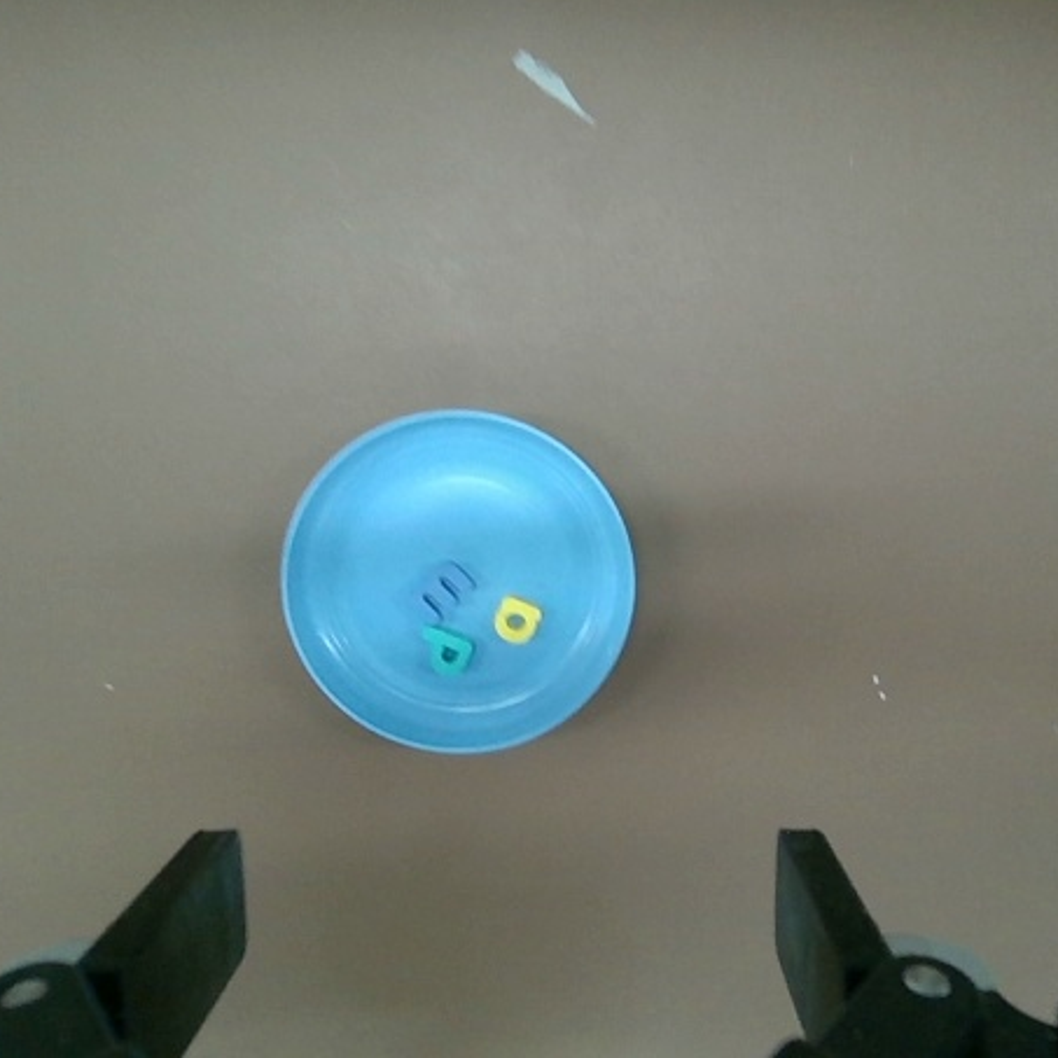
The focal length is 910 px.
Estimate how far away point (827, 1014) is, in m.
0.117
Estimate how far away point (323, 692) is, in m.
0.540
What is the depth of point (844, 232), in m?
0.516
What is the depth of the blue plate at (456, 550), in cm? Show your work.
Actual size ~ 19.7 cm
Edge pixels: (283, 581), (634, 581)
Apparent size = 634 - 283 = 351 px
Depth = focal length * actual size / apparent size = 910 * 19.7 / 351 = 51.1 cm
